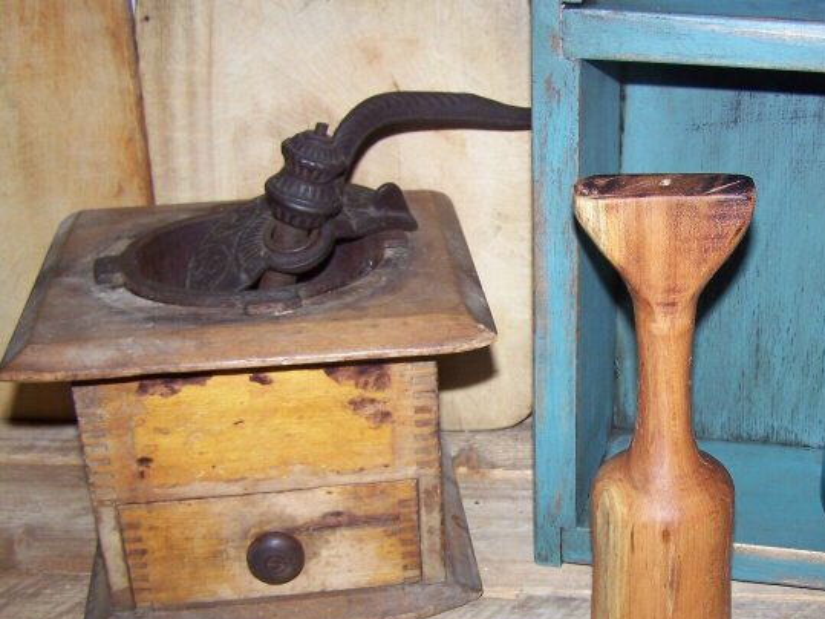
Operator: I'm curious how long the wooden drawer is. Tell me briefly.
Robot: The object referred to as the wooden drawer is roughly 11.3 cm long.
